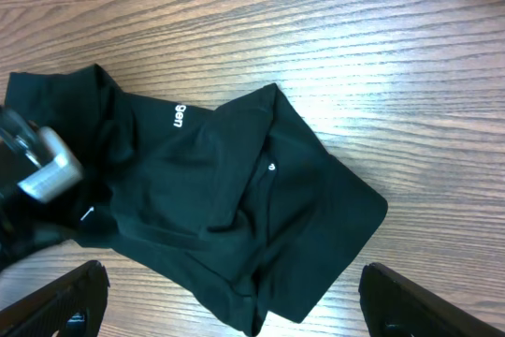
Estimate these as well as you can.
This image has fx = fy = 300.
### Where along the depth axis is the black fabric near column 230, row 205, counting from the camera (mm)? Use a full sentence.
In camera coordinates, the black fabric has a depth of 287 mm.

### How far left or right should I steer the arm to line up with the black fabric (mm)? Use a full sentence.
With respect to the gripper tips, the lateral displacement of the black fabric is 3 mm to the left.

